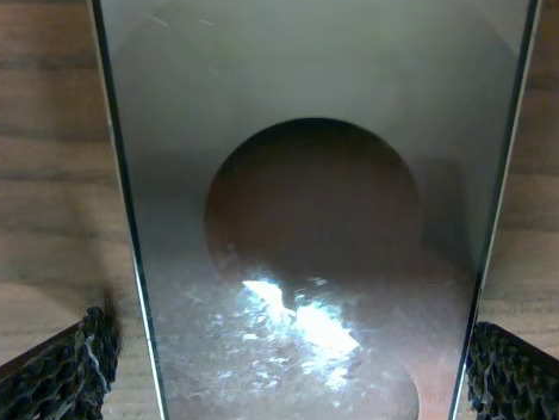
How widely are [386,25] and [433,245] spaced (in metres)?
0.047

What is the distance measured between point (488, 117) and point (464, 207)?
19 millimetres

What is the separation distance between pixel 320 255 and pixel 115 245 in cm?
4.9

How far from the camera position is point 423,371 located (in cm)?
9.7

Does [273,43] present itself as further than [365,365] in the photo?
No

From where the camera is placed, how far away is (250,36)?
7.1 cm

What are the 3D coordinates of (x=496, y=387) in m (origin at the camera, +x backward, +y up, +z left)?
(-0.081, -0.038, -0.047)

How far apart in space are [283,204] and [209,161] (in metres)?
0.018

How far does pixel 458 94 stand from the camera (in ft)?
0.243

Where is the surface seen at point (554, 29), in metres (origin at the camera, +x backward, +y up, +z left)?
(-0.074, 0.036, -0.055)

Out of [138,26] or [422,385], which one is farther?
[422,385]

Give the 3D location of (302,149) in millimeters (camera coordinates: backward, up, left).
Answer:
(-79, 12, -5)

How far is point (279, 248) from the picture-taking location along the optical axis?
8.7 centimetres

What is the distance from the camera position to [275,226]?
3.35 inches

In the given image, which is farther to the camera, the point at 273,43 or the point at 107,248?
the point at 107,248

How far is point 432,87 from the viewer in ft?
0.241

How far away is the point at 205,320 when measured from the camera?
0.093 m

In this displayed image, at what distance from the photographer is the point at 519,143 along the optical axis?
0.083 metres

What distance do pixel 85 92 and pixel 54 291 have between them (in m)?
0.051

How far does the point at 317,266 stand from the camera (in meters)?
0.088
